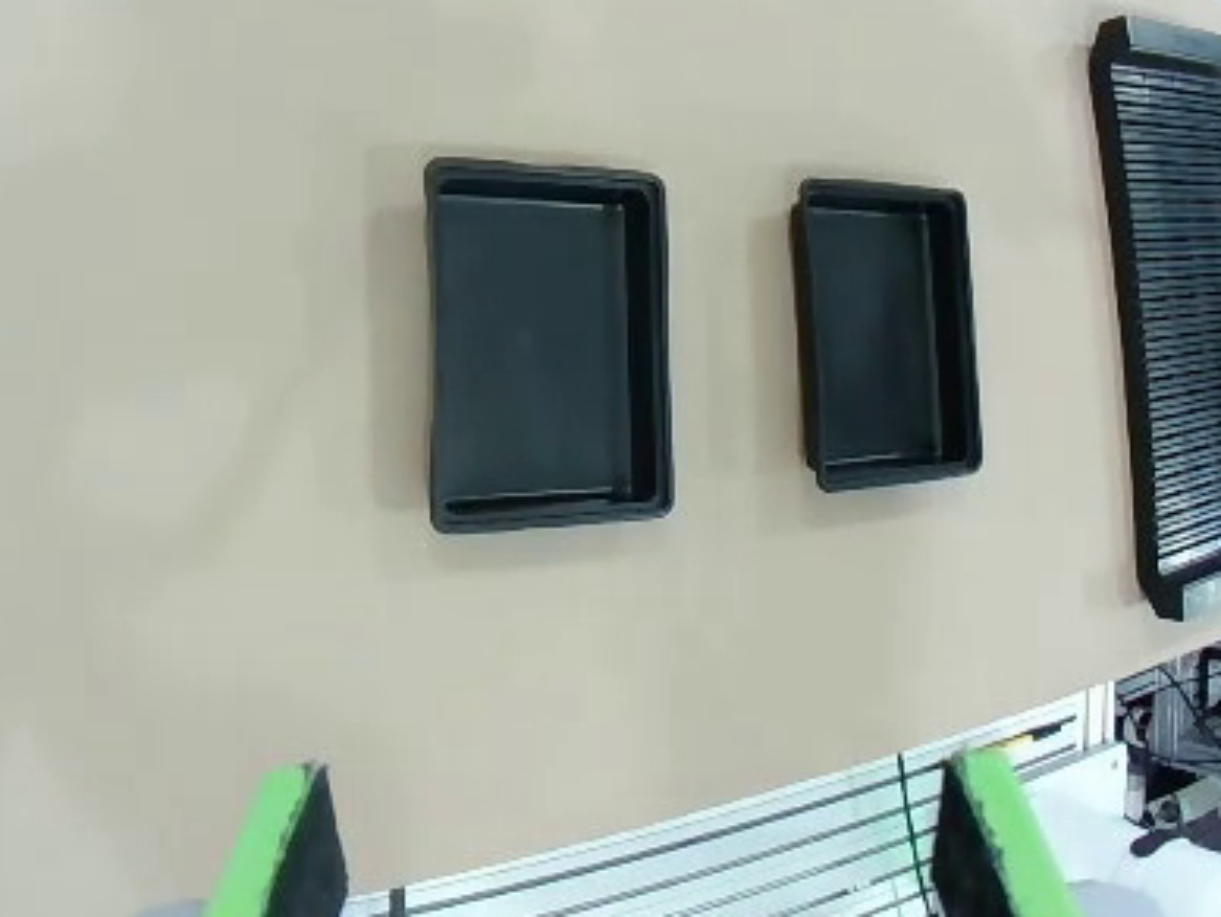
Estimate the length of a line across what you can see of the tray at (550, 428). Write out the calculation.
Actual span: about 12.7 cm
Opposite edges: (435, 347), (668, 344)
Apparent span = sqrt((668 - 435)^2 + (347 - 344)^2) = 233 px
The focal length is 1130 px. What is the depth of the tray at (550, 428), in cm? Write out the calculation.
Distance from the camera = focal length * actual span / apparent span = 1130 * 12.7 / 233 = 61.6 cm
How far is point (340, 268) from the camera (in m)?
0.563
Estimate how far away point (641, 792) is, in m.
0.651
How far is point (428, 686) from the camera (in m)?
0.589
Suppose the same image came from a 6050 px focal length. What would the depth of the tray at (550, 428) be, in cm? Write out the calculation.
Distance from the camera = focal length * actual span / apparent span = 6050 * 12.7 / 233 = 329.8 cm
